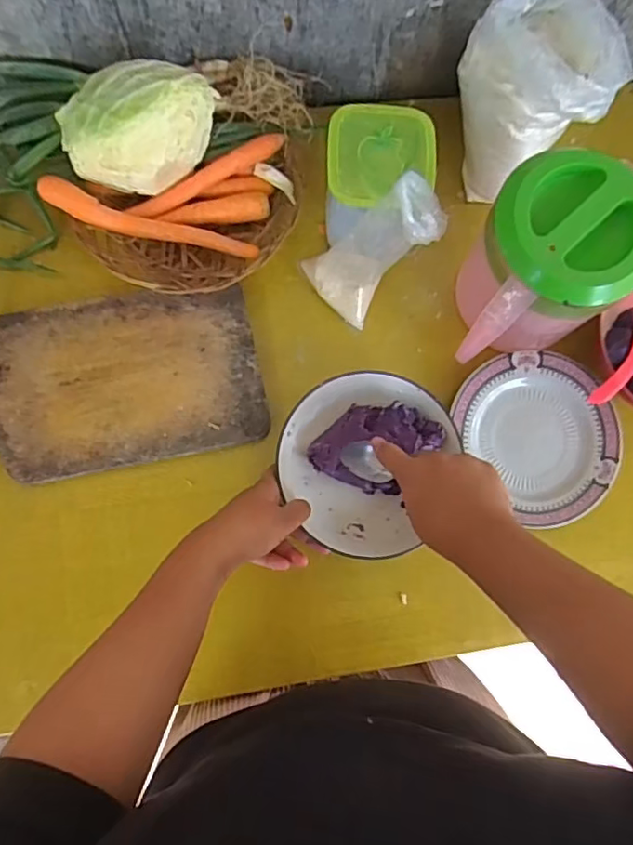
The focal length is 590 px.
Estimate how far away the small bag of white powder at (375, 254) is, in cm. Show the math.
Edge pixels: (434, 189), (322, 301)
Physical size ≈ 14.8 cm
Apparent size = √((434 - 322)² + (301 - 189)²) = 158 px
Depth = focal length × physical size / apparent size = 590 × 14.8 / 158 = 55.3 cm
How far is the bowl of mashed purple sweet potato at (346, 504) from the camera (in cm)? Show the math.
Edge pixels: (368, 371), (368, 560)
Physical size ≈ 18.3 cm
Apparent size = 560 - 371 = 189 px
Depth = focal length × physical size / apparent size = 590 × 18.3 / 189 = 57.1 cm
